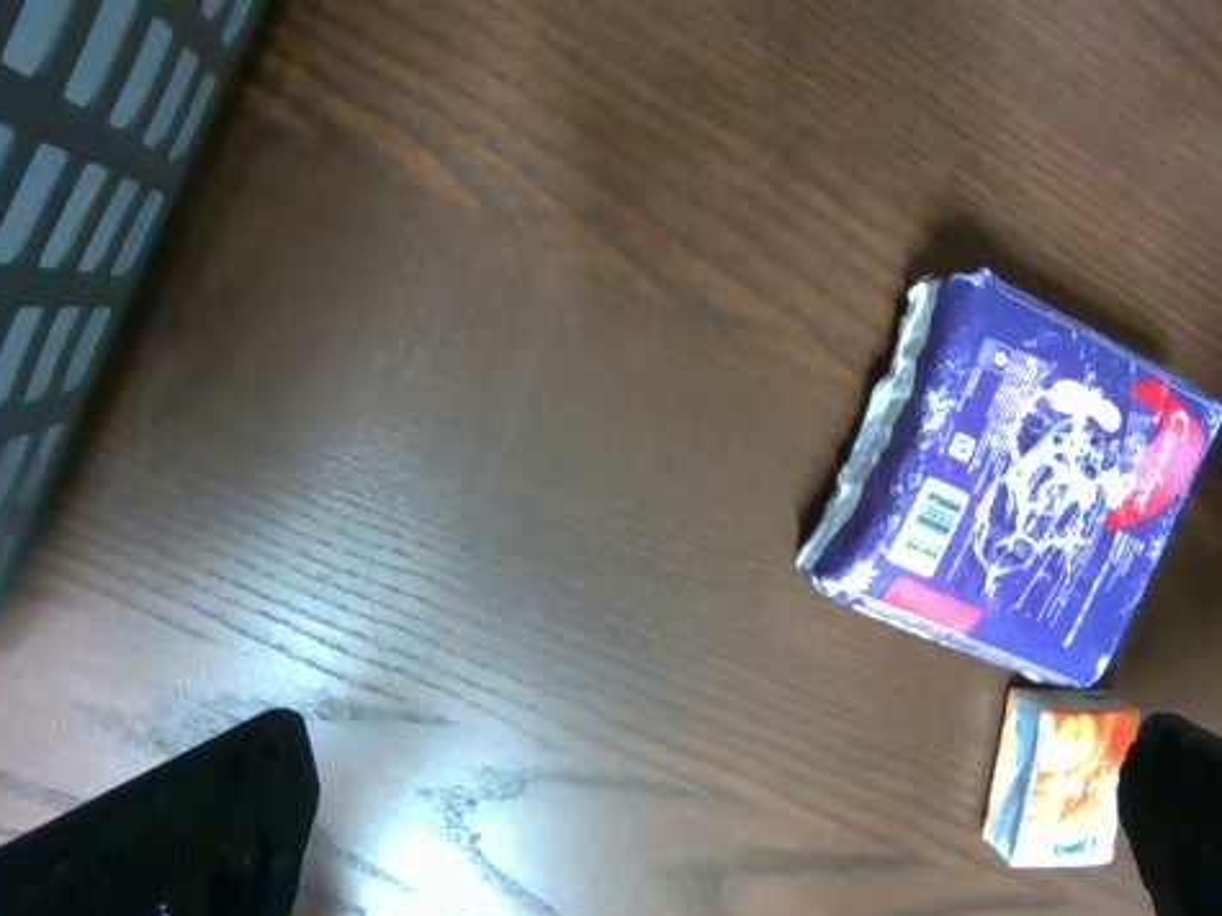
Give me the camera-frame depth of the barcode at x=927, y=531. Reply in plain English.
In this image, the depth of the barcode at x=927, y=531 is roughly 29.6 centimetres.
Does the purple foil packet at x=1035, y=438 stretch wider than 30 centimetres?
no
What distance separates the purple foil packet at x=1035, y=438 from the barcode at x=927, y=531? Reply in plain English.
Measured in 3D, the distance from the purple foil packet at x=1035, y=438 to the barcode at x=927, y=531 is 5.2 centimetres.
